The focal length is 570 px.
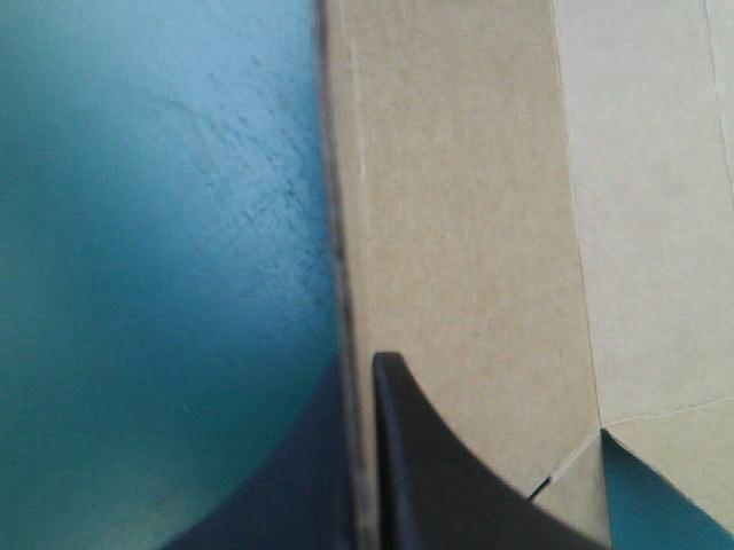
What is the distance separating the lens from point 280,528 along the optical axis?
6.2cm

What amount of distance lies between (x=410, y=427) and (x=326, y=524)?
0.085 feet

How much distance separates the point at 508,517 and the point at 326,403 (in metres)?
0.038

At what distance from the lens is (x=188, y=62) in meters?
0.335

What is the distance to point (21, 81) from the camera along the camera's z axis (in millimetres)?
324

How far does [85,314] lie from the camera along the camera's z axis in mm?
308

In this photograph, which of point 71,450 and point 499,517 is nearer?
point 499,517

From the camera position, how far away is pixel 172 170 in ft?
1.065

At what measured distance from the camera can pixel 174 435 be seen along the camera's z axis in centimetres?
30.3

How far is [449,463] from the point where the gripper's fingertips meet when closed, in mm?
45

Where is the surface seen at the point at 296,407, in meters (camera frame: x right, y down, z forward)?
(-0.036, 0.088, 0.310)

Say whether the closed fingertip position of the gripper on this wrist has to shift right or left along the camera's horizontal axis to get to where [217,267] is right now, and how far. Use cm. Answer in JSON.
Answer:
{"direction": "left", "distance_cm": 8.3}

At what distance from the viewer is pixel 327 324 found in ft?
1.045

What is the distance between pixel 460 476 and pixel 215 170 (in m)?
0.281

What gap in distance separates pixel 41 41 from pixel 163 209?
12.0 cm

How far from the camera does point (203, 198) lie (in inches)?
12.74

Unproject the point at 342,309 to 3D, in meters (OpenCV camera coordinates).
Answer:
(-0.011, 0.036, 0.320)

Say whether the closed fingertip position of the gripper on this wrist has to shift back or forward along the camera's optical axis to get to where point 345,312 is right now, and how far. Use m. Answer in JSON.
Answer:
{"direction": "forward", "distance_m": 0.200}

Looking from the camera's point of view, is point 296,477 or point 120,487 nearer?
point 296,477

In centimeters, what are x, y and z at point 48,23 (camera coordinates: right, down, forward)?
(-18.1, -12.9, 33.0)

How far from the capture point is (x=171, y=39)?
0.336 metres

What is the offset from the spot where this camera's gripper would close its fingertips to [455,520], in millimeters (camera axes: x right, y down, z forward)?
(9, -1, -57)

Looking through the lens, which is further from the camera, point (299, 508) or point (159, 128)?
point (159, 128)

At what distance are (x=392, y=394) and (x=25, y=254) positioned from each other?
0.286 m

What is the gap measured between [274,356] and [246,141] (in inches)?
4.93
